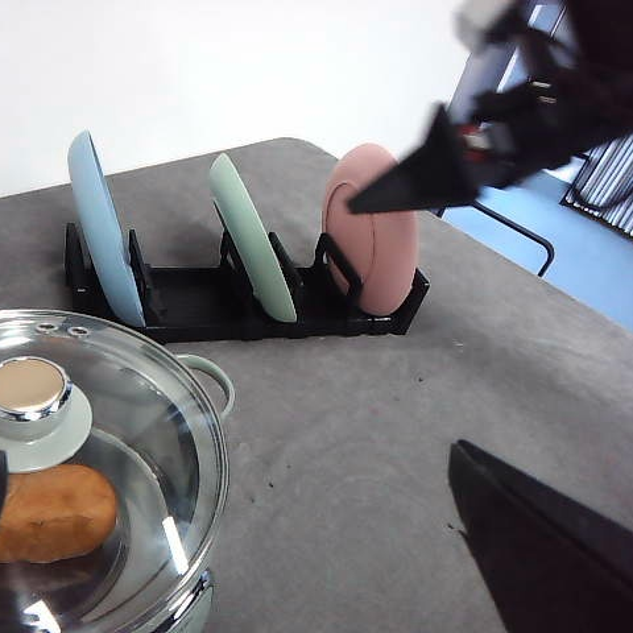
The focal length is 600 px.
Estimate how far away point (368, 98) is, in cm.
134.7
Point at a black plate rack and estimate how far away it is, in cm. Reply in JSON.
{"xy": [191, 303], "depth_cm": 71.0}
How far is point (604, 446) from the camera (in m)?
0.67
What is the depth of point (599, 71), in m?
0.34
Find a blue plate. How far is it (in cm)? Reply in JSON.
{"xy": [95, 207], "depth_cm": 52.9}
